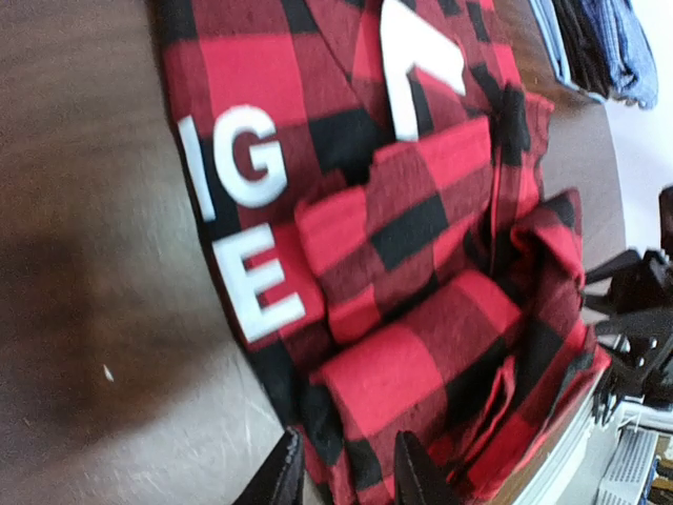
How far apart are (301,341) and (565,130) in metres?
0.369

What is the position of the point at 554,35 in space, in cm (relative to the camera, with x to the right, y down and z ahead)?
(24.5, -26.6, 30.5)

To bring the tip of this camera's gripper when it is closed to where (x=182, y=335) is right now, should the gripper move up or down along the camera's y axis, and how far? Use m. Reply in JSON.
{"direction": "up", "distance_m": 0.027}

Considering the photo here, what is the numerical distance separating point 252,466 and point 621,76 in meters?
0.465

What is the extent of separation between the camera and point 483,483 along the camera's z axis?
121mm

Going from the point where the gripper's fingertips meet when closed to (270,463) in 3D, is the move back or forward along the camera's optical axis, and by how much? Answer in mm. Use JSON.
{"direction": "back", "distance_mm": 20}

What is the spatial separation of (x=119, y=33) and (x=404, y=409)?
0.609ft

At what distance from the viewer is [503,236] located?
186 mm

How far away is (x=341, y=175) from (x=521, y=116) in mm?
118

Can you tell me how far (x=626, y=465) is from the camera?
1.801 feet

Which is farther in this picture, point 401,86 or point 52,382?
point 401,86

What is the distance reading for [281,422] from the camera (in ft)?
0.447

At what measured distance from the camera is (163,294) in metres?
0.112

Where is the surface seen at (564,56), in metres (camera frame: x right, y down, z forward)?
(0.253, -0.239, 0.308)

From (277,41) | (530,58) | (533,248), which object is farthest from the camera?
(530,58)

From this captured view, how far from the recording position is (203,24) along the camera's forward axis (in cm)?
10.1

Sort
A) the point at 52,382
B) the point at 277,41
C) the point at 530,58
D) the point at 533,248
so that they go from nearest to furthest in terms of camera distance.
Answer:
the point at 52,382 < the point at 277,41 < the point at 533,248 < the point at 530,58

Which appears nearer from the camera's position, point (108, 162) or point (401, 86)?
point (108, 162)

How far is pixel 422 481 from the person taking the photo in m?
0.065

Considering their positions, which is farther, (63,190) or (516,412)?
(516,412)

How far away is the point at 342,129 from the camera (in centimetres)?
14.0

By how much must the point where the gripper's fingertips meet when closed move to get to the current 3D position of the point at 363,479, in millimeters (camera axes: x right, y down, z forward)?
(7, 43, 44)

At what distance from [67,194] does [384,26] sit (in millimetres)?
142

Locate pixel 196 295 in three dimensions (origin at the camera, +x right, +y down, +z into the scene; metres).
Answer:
(-0.053, 0.011, 0.119)

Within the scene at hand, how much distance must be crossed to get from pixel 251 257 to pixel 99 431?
8.7 centimetres

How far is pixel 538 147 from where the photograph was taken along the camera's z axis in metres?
0.195

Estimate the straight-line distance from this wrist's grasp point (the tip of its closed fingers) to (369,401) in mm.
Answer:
34
